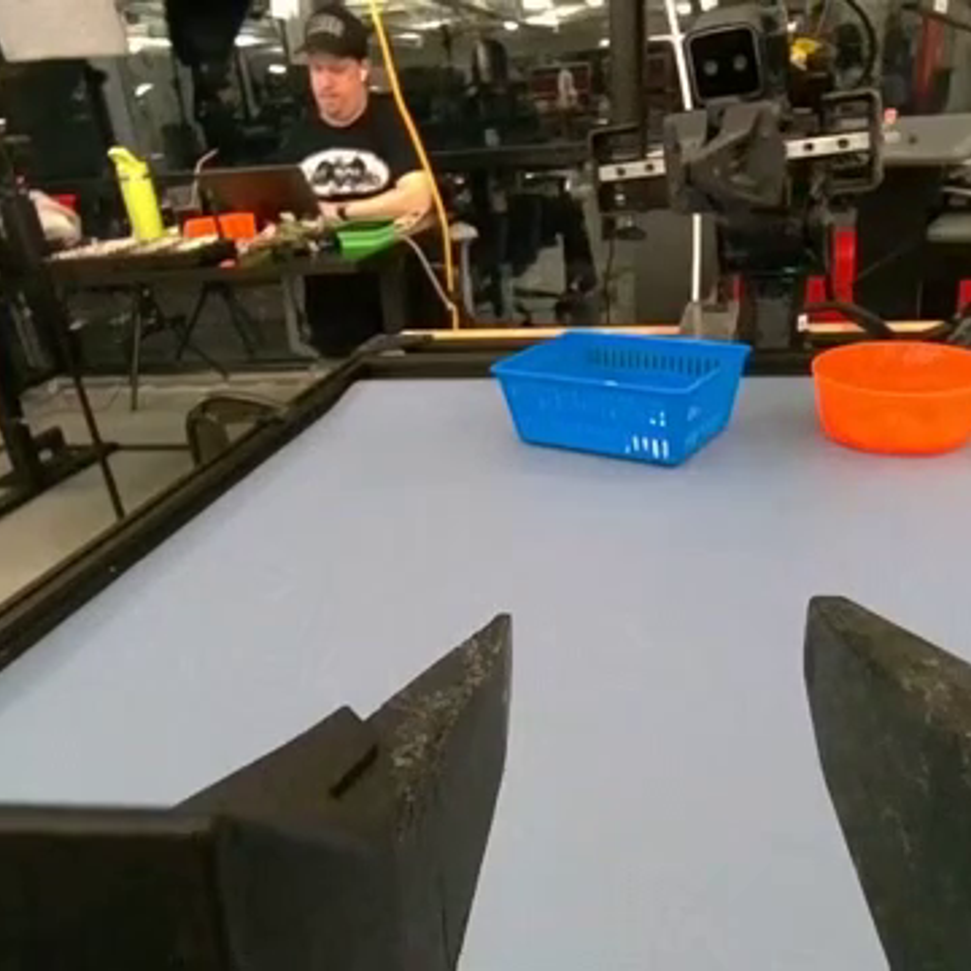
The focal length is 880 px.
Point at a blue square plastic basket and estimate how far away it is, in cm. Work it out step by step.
Position in the image: (619, 395)
Edges: (504, 390), (732, 406)
Apparent span = sqrt((732 - 504)**2 + (406 - 390)**2) = 229 px
Real span ~ 16.0 cm
Depth = focal length * real span / apparent span = 880 * 16.0 / 229 = 61.5 cm
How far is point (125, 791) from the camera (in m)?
0.327
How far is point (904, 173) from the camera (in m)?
0.945
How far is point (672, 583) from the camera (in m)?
0.438
